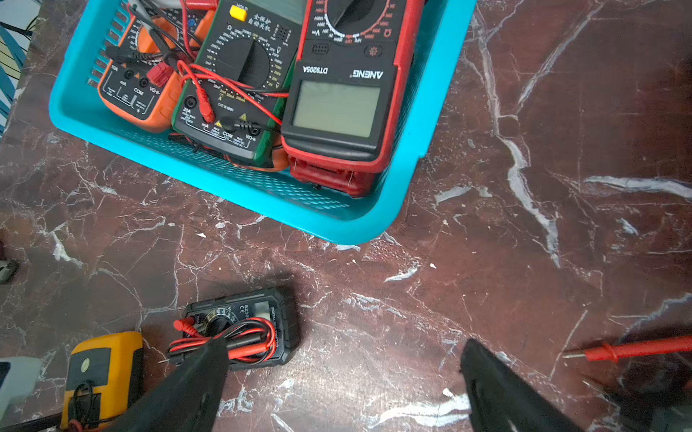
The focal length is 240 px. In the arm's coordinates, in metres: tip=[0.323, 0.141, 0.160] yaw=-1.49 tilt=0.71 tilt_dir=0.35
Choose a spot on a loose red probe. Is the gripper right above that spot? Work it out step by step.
Loose red probe: at (628, 350)
Going straight down, the gripper lands at: (376, 303)
Error right in the image ≈ 0.185 m
Error up in the image ≈ -0.023 m
Image right, in the arm's axes = (cos(yaw), sin(yaw)) = (cos(-1.49), sin(-1.49)) = (0.081, -0.997)
Image up, in the arm's axes = (-sin(yaw), cos(yaw)) = (0.997, 0.081)
Move = error right × image right + error up × image up = 0.185 × (0.081, -0.997) + (-0.023) × (0.997, 0.081) = (-0.008, -0.186) m
New position = tip + move = (0.323, 0.141) + (-0.008, -0.186) = (0.315, -0.045) m
Distance to move = √((-0.008)² + (-0.186)²) = 0.186 m
Lined up (within 0.02 m)? 0.186 ≥ 0.02, so no
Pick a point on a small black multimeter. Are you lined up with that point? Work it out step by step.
Small black multimeter: at (240, 328)
Going straight down, the gripper lands at: (376, 303)
Error right in the image ≈ -0.123 m
Error up in the image ≈ -0.021 m
Image right, in the arm's axes = (cos(yaw), sin(yaw)) = (cos(-1.49), sin(-1.49)) = (0.081, -0.997)
Image up, in the arm's axes = (-sin(yaw), cos(yaw)) = (0.997, 0.081)
Move = error right × image right + error up × image up = -0.123 × (0.081, -0.997) + (-0.021) × (0.997, 0.081) = (-0.031, 0.121) m
New position = tip + move = (0.323, 0.141) + (-0.031, 0.121) = (0.292, 0.262) m
Distance to move = √((-0.031)² + 0.121²) = 0.125 m
Lined up (within 0.02 m)? 0.125 ≥ 0.02, so no
